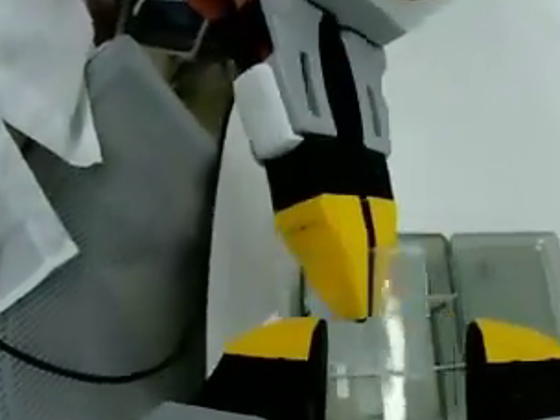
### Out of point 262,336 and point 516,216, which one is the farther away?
Point 516,216.

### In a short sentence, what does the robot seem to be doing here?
It seems to be handling a clear plastic container with two grippers.

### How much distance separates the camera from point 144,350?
Approximately 258 millimetres.

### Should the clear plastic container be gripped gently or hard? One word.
Gently

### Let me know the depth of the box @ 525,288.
Approximately 280 millimetres.

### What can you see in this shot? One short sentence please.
Gripper jaws with yellow tips, a second yellow-tipped gripper, clear plastic containers, a pale tabletop, grey mesh fabric and some white sheets or cloth.

